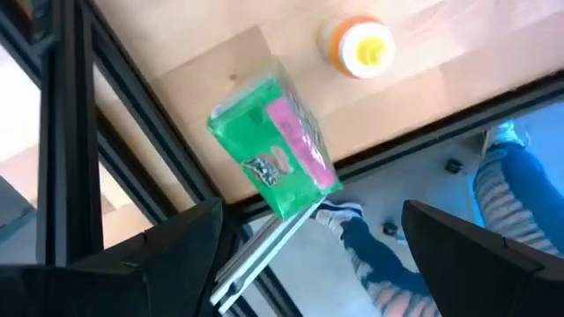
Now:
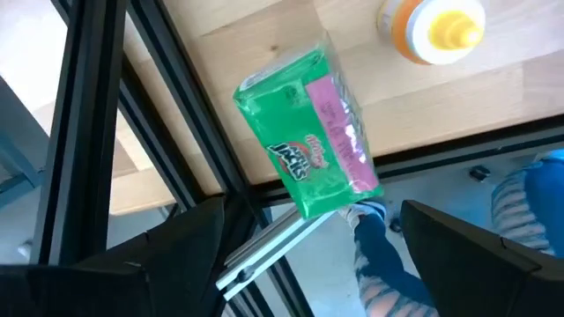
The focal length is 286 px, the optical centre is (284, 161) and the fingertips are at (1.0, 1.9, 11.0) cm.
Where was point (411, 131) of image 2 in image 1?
[364, 133]
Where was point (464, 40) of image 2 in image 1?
[379, 60]
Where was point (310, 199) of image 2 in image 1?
[284, 202]
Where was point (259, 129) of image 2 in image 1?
[232, 148]
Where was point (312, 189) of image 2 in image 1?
[284, 193]
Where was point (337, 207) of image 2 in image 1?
[307, 204]
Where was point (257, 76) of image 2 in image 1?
[224, 105]
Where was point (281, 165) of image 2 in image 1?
[255, 177]
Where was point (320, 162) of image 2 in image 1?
[287, 168]
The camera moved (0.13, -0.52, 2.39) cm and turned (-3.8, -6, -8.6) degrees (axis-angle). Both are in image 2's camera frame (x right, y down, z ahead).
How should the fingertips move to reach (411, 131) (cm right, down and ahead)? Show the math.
In image 1: (364, 133)
Lens distortion: small
Without the rotation = (364, 133) rotated by (3.8, 6, 8.6) degrees = (403, 128)
Shift in x = 403 - 411 = -8 px, too small to triangulate
Depth ~ 23.7 cm
Right of the camera = (x - centre x) * depth / focal length = (411 - 284) * 23.7 / 286 = 10.5 cm
Down from the camera = (y - centre y) * depth / focal length = (131 - 161) * 23.7 / 286 = -2.5 cm
From the fingertips = (right, down, depth) - fingertips = (10.5, -2.5, 23.7) - (1.0, 1.9, 11.0) = (9.5, -4.4, 12.7) cm
Would closing now pinch that exact spot? no
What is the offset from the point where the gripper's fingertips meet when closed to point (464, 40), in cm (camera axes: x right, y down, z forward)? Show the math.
In image 1: (379, 60)
Lens distortion: small
Without the rotation = (379, 60) rotated by (3.8, 6, 8.6) degrees = (433, 52)
Shift in x = 433 - 464 = -31 px
Pixels from centre = 433 - 284 = 149 px
Depth = (focal length * move right - pixels from centre * move ahead) / shift = (286 * 0.13 - 149 * 2.39) / (-31) = (37.18 - 356.11) / (-31) = -318.93 / (-31) = 10.3 cm
Right of the camera = (x - centre x) * depth / focal length = (464 - 284) * 10.3 / 286 = 6.5 cm
Down from the camera = (y - centre y) * depth / focal length = (40 - 161) * 10.3 / 286 = -4.4 cm
From the fingertips = (right, down, depth) - fingertips = (6.5, -4.4, 10.3) - (1.0, 1.9, 11.0) = (5.5, -6.3, -0.7) cm
Would closing now pinch that exact spot? no
